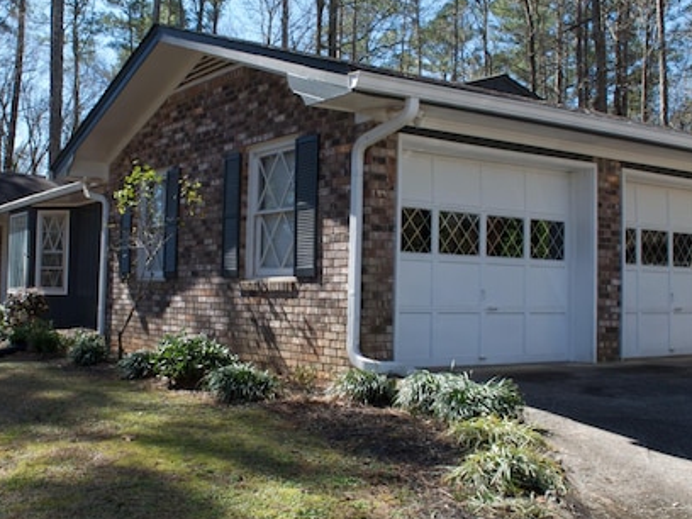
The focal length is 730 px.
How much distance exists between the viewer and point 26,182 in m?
22.3

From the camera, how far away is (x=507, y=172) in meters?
8.46

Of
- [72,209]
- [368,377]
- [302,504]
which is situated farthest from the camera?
[72,209]

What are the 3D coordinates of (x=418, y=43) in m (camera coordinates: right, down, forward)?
(2.68, -8.14, 27.83)

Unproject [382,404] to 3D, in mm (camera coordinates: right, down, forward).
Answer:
(314, 1275, 6484)

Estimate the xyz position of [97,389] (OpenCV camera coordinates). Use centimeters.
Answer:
(-261, 136, 753)

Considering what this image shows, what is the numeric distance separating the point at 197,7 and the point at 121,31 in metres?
4.26

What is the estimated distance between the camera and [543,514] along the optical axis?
3.90 m

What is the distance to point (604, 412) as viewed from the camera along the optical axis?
19.7 feet

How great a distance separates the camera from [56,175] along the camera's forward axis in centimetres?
1177

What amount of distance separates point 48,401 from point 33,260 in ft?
31.9

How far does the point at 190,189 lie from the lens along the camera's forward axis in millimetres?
9747

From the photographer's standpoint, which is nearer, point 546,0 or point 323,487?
point 323,487

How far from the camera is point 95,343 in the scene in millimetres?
9620

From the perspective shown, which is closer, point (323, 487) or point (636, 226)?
point (323, 487)

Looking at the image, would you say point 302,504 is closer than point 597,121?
Yes

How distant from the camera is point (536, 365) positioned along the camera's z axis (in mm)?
8501

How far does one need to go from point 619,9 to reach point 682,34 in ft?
8.04

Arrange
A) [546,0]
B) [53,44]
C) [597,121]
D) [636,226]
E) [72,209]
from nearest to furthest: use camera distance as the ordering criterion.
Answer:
1. [597,121]
2. [636,226]
3. [72,209]
4. [53,44]
5. [546,0]

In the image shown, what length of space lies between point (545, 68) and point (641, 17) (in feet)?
10.6

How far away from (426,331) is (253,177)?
288 cm

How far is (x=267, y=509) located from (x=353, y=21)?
24.1m

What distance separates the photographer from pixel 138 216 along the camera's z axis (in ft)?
34.9
